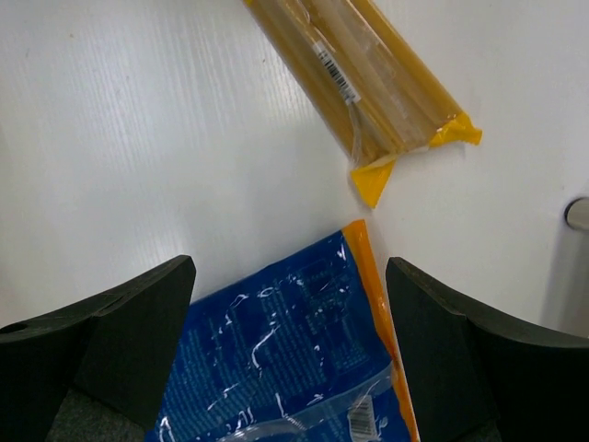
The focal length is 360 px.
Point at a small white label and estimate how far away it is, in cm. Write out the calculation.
Position in the image: (348, 91)
Edge pixels: (316, 42), (355, 102)
Size in pixels = sqrt((355 - 316)^2 + (102 - 42)^2) = 72 px
True size: about 3.8 cm
Depth = focal length * true size / size in pixels = 360 * 3.8 / 72 = 19.0 cm
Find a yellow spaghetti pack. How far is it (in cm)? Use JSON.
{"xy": [377, 96], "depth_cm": 20.0}
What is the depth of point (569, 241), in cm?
26.9
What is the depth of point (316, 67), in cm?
21.2
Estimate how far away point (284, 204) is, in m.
0.26
